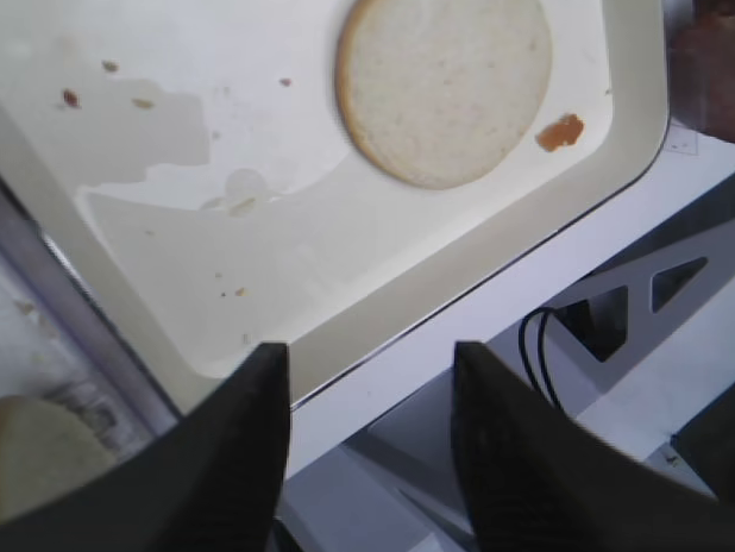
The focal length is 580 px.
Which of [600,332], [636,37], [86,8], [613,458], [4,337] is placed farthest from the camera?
[600,332]

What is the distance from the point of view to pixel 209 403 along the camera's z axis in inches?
3.61

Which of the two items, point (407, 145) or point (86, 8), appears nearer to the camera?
point (86, 8)

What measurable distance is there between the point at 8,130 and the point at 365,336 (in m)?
0.145

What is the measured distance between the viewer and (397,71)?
209mm

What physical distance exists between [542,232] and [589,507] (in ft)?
0.711

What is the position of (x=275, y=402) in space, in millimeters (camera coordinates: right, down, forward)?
(-16, 22, 104)

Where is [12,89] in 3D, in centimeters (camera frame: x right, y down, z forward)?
(-10.2, -5.3, 16.7)

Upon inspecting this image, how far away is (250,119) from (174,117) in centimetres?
2.6

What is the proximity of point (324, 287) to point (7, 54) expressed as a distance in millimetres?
135

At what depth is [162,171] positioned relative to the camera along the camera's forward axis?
0.195m

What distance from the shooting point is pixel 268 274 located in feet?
0.756

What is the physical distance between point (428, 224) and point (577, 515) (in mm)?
204

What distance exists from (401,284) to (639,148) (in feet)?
0.445

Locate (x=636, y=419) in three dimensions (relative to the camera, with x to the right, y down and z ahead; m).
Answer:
(0.234, 0.124, 0.515)

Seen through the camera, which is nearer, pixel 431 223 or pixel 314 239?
pixel 314 239

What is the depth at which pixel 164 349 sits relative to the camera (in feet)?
0.722

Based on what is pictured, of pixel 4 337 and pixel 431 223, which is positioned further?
pixel 431 223

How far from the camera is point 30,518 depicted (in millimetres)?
62

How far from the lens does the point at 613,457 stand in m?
0.076

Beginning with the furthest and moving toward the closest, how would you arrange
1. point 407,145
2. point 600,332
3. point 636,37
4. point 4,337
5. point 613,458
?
1. point 600,332
2. point 636,37
3. point 407,145
4. point 4,337
5. point 613,458

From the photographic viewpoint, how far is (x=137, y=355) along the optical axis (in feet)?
0.649

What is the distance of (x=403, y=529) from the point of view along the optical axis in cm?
47.5
